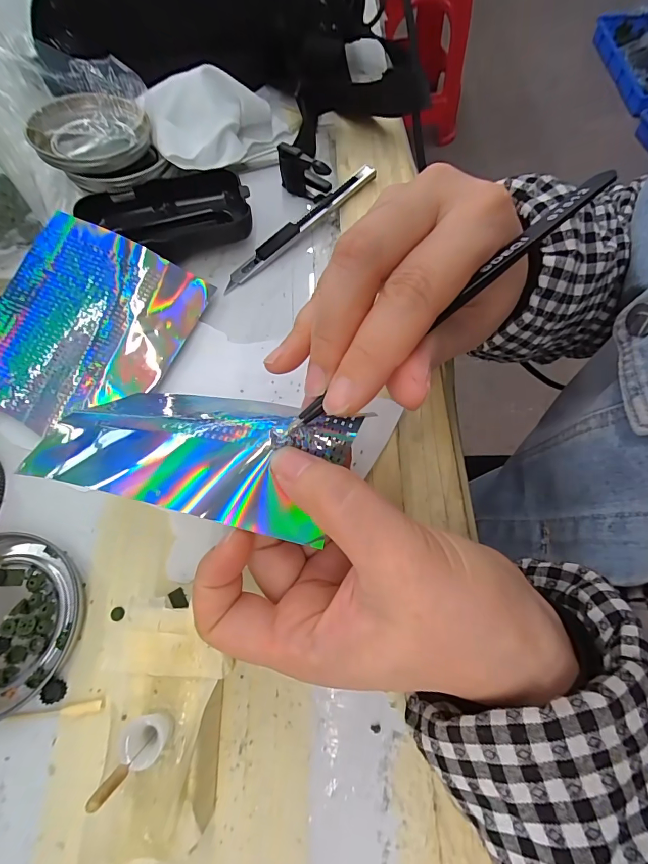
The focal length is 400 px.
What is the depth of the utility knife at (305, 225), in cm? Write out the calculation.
Edges: (226, 285), (373, 167)
Physical size across the view ≈ 12.8 cm
Apparent size = √((373 - 226)² + (285 - 167)²) = 189 px
Distance = focal length · physical size / apparent size = 400 · 12.8 / 189 = 27.1 cm
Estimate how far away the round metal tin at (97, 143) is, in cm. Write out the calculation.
Edges: (26, 139), (152, 139)
Physical size across the view ≈ 8.7 cm
Apparent size = 152 - 26 = 126 px
Distance = focal length · physical size / apparent size = 400 · 8.7 / 126 = 27.6 cm
